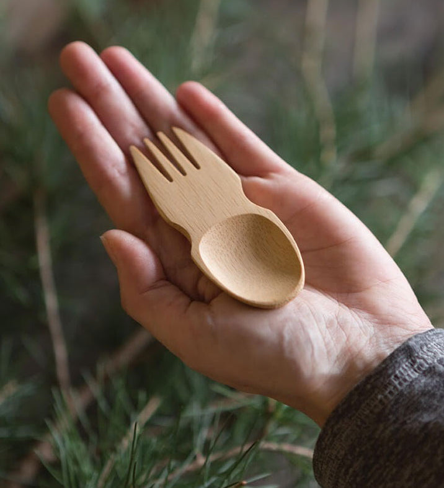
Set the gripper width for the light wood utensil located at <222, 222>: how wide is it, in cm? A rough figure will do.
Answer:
Around 3 cm.
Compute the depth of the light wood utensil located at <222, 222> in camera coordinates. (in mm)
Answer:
Around 341 mm.
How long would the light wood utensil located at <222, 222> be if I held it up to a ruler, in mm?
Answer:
Around 87 mm.
